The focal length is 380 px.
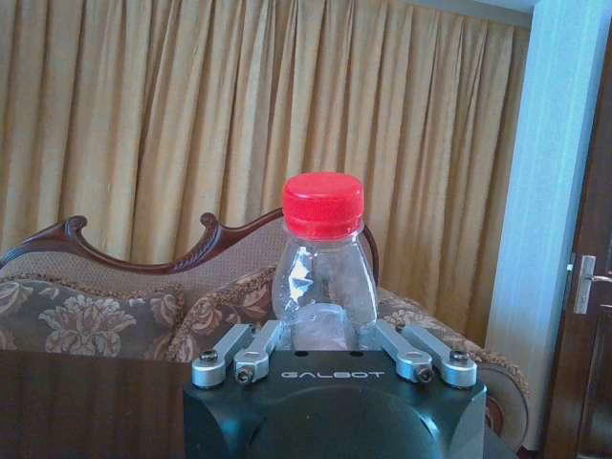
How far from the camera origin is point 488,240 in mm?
2464

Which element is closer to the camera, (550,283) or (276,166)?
(550,283)

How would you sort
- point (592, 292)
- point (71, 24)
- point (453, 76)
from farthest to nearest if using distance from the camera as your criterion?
point (453, 76) → point (71, 24) → point (592, 292)

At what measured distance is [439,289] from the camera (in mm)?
2403

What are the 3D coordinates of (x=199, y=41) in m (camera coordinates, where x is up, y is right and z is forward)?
(1.091, -0.588, 2.126)

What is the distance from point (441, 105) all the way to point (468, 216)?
739 millimetres

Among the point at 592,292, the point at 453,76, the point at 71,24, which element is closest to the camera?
the point at 592,292

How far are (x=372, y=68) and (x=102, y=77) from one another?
156.8 cm

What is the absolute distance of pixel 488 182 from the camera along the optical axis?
2.428 meters

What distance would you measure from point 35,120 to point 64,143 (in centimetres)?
18.8

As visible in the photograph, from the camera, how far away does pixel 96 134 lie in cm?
209.4

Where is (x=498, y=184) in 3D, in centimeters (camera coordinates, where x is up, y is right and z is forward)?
(31.5, 128.5, 243.5)

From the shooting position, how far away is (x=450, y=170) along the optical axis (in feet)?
7.834

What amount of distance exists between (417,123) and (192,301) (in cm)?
172.0

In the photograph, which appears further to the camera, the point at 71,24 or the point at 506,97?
the point at 506,97

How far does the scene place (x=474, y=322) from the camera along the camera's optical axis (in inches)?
97.98

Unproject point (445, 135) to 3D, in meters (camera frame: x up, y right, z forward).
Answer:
(0.615, 0.906, 2.364)

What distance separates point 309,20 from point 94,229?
1.751 metres

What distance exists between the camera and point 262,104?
2.188 meters

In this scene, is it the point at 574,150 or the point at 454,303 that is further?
the point at 454,303

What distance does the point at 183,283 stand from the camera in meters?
1.623

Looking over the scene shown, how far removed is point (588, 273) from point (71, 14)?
281.8 cm

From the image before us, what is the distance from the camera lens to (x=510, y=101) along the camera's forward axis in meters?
2.407
